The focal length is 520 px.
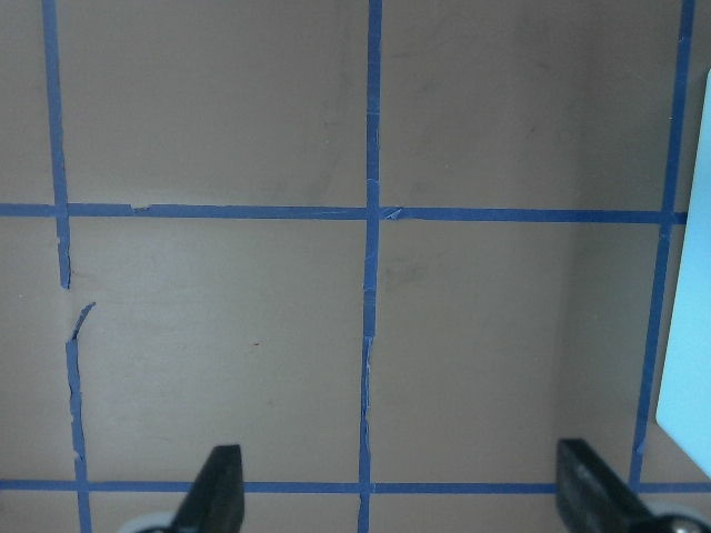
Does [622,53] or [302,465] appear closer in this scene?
[622,53]

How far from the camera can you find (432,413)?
443 millimetres

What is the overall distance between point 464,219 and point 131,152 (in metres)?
0.266

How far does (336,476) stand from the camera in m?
0.452

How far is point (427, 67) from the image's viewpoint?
0.392 meters

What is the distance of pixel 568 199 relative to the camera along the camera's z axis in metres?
0.411

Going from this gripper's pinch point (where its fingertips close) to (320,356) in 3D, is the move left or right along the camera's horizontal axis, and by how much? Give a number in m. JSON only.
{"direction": "left", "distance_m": 0.043}

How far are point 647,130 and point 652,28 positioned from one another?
7.5cm

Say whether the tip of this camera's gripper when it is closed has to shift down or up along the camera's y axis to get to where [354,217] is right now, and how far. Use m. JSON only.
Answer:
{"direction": "up", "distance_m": 0.097}

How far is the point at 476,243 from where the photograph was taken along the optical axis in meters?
0.417

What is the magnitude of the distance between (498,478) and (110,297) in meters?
0.364

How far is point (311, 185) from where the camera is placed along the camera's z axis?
1.335 feet

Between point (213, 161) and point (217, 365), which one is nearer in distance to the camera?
point (213, 161)

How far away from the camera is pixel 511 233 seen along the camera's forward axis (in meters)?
0.416

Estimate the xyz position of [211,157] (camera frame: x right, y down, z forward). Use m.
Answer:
(-0.114, -0.085, 0.402)

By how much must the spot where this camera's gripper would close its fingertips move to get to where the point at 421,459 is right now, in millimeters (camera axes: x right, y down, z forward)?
(44, 110, 290)

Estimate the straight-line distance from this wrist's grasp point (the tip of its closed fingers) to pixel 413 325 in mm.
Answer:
271

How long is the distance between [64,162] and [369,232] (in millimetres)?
243

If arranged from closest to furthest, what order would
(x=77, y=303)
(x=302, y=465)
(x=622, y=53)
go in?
(x=622, y=53)
(x=77, y=303)
(x=302, y=465)

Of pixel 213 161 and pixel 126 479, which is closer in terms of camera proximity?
pixel 213 161

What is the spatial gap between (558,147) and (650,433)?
0.262 metres

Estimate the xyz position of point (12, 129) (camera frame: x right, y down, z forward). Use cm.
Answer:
(-26.6, -10.6, 39.6)

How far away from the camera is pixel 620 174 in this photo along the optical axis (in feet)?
1.340

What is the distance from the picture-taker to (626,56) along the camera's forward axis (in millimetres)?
392

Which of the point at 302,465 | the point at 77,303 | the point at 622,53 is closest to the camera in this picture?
the point at 622,53

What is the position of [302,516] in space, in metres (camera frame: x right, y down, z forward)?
(-0.049, 0.222, 0.459)

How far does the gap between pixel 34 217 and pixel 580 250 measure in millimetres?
437
